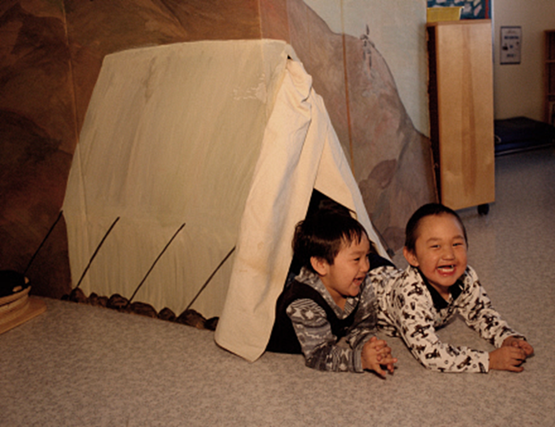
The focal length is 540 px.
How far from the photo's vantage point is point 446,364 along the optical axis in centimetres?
143

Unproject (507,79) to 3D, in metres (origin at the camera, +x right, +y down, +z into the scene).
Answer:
(2.54, -1.48, 5.99)

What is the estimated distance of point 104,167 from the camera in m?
2.09

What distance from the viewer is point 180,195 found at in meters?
1.90

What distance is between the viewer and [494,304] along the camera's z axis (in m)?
1.85

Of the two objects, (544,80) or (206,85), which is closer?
(206,85)

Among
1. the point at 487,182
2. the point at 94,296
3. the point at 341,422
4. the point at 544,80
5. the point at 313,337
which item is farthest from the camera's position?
the point at 544,80

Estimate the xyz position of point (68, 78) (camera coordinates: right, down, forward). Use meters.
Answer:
(-0.82, -0.53, 2.12)

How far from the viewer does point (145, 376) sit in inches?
63.2

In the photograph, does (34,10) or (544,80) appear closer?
(34,10)

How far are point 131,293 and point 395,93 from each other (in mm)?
1444

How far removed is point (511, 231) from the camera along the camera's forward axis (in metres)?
2.65

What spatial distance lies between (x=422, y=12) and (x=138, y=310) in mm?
1924

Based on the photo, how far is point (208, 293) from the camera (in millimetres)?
1882

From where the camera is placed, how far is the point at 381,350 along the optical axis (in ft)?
4.71

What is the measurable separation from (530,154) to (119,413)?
4.70 m

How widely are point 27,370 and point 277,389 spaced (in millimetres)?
822

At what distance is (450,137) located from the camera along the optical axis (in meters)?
2.73

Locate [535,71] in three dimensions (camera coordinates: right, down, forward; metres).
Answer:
(2.94, -1.61, 6.18)

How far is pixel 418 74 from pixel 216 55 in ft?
4.11

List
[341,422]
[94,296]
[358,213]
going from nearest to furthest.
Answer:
[341,422]
[358,213]
[94,296]

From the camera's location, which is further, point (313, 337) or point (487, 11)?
point (487, 11)

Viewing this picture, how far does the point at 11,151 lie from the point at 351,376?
65.2 inches
